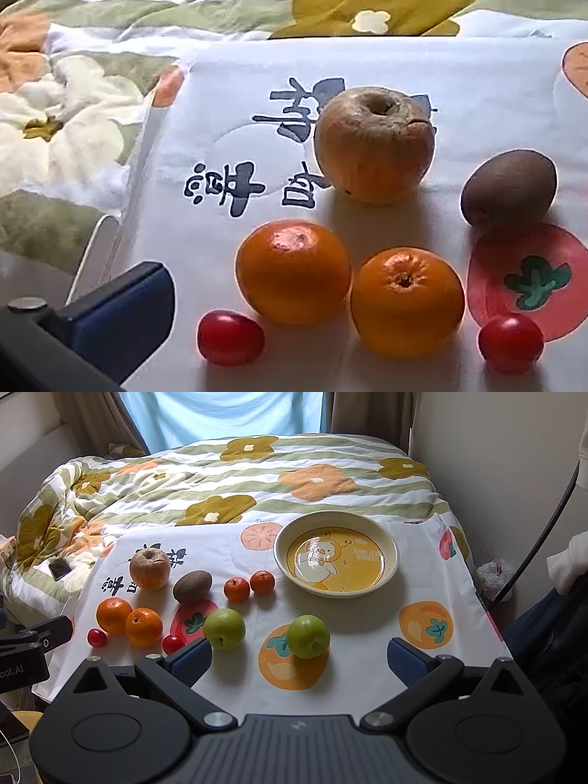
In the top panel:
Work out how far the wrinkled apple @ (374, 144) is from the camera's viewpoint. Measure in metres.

0.394 m

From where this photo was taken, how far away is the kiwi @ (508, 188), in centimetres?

39.2 cm

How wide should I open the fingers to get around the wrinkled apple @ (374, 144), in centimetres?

7.3 cm

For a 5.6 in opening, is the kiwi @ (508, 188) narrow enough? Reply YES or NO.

YES

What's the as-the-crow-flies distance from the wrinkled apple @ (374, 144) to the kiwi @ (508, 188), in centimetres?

8.2 cm

